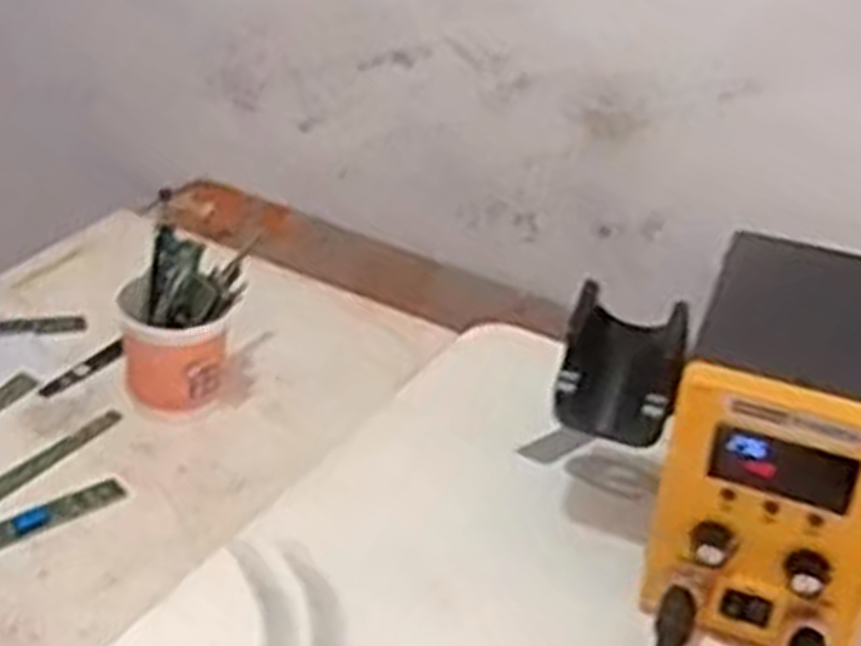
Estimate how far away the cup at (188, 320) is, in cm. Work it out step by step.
Opposite edges: (173, 230), (173, 413)
Actual size ≈ 10.7 cm
Size in the image = 413 − 230 = 183 px
Focal length ≈ 1280 px
Distance = focal length × actual size / size in the image = 1280 × 10.7 / 183 = 74.8 cm
